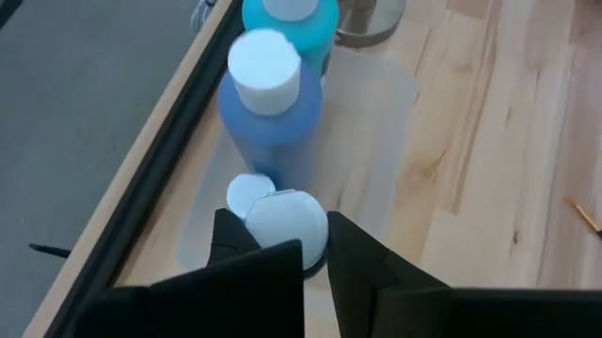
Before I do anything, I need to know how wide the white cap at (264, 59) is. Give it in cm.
2.5 centimeters
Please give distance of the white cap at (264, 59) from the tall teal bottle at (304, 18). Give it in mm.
It's about 46 millimeters.
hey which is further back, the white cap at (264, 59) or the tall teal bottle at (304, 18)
The tall teal bottle is further.
